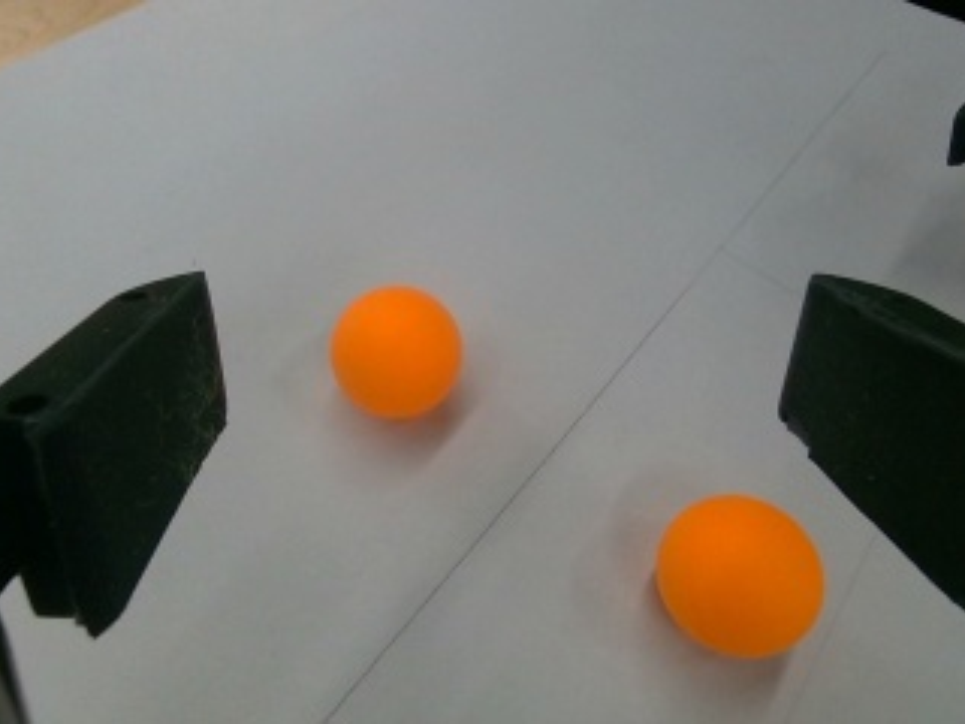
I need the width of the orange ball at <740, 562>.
4 centimetres
